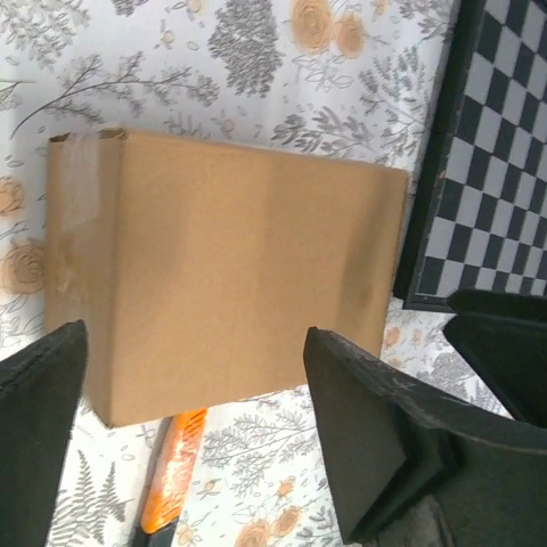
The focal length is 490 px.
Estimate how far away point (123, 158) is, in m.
0.178
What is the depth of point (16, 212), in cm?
25.2
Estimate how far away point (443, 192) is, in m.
0.435
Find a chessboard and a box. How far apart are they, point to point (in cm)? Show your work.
Chessboard: pixel (524, 79), depth: about 47.3 cm
Box: pixel (222, 244), depth: about 20.9 cm
Offset across the image: about 35.5 cm
Depth offset = 47.3 - 20.9 = 26.4 cm
Straight-line distance = sqrt(offset across the image^2 + depth offset^2) = sqrt(35.5^2 + 26.4^2) = 44.2 cm
